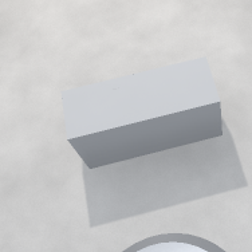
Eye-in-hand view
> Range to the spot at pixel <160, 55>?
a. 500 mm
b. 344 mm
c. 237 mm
b. 344 mm
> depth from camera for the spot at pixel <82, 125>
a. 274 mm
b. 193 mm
a. 274 mm
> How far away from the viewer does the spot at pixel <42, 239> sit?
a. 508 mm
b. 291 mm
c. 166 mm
b. 291 mm
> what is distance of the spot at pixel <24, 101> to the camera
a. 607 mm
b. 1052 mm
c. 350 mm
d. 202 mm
c. 350 mm
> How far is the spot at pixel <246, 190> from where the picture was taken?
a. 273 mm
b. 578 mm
a. 273 mm
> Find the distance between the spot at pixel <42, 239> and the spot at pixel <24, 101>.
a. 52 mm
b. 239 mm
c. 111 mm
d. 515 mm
c. 111 mm
